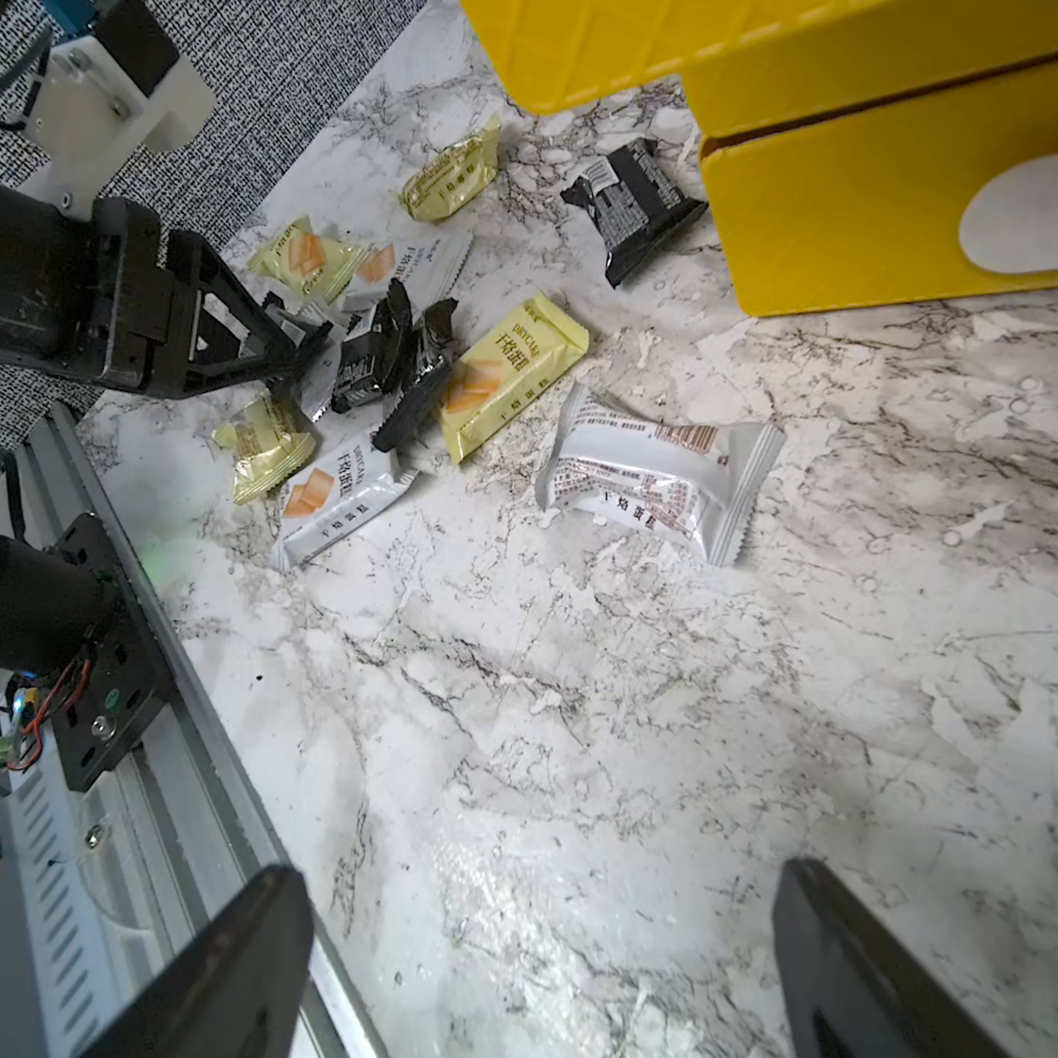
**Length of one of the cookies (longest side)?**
7.9 centimeters.

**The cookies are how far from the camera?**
30.1 centimeters.

